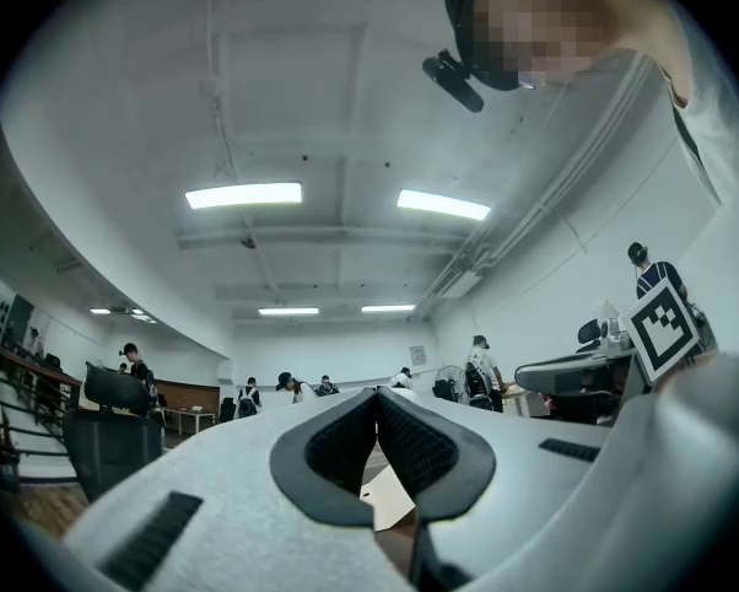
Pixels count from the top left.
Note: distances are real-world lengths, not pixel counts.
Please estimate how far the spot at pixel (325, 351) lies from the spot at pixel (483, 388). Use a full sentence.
The spot at pixel (325, 351) and the spot at pixel (483, 388) are 3.75 m apart.

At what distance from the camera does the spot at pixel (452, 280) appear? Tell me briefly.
The spot at pixel (452, 280) sits 3.56 m from the camera.

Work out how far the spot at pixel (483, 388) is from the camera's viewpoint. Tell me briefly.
The spot at pixel (483, 388) sits 1.92 m from the camera.

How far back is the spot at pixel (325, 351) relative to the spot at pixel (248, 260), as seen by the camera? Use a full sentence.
Relative to the spot at pixel (248, 260), the spot at pixel (325, 351) is further back by 1.57 m.

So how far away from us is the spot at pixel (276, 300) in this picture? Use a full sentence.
From where the picture was taken, the spot at pixel (276, 300) is about 3.79 m away.

